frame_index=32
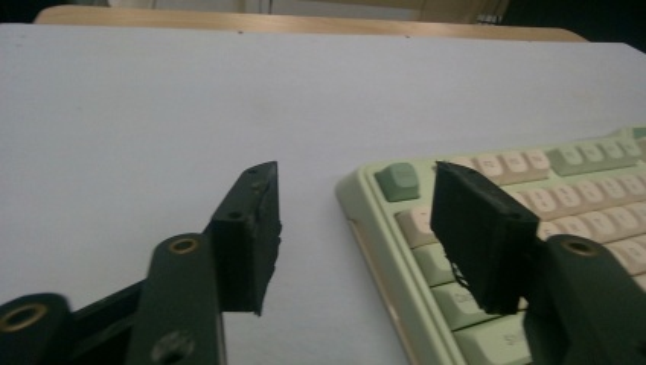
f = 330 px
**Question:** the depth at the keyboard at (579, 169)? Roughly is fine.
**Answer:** 21 centimeters.

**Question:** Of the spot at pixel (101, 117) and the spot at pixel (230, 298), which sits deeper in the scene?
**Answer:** The spot at pixel (101, 117).

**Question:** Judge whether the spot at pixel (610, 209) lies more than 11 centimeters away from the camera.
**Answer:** Yep.

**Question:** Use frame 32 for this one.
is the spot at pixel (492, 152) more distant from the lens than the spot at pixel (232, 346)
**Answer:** Yep.

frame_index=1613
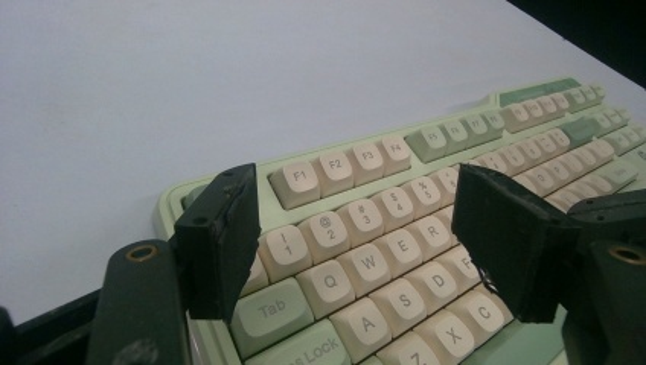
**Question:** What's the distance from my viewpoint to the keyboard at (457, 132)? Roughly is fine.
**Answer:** 19 centimeters.

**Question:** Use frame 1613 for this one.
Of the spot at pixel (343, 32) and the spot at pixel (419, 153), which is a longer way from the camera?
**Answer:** The spot at pixel (343, 32).

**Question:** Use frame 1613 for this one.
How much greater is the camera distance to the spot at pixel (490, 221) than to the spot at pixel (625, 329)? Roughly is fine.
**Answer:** 4 centimeters.

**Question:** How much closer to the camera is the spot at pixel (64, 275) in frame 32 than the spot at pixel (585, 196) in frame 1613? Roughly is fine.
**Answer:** 5 centimeters.

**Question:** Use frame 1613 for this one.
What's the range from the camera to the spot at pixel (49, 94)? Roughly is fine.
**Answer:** 19 centimeters.

